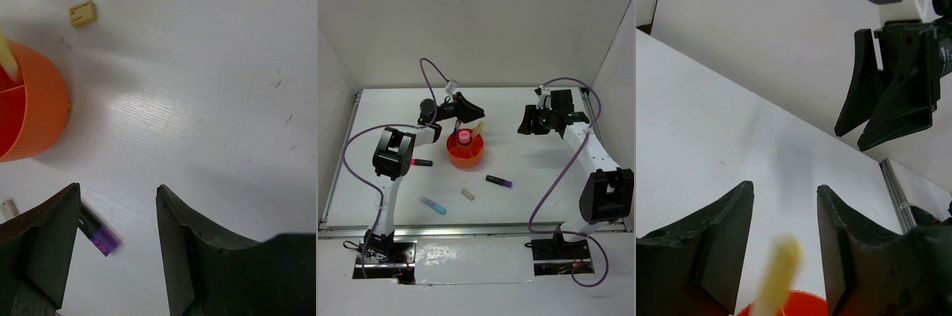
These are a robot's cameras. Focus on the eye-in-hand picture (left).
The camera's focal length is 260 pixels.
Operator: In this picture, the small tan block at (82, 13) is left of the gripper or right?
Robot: Left.
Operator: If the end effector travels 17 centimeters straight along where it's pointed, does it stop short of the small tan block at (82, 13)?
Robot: yes
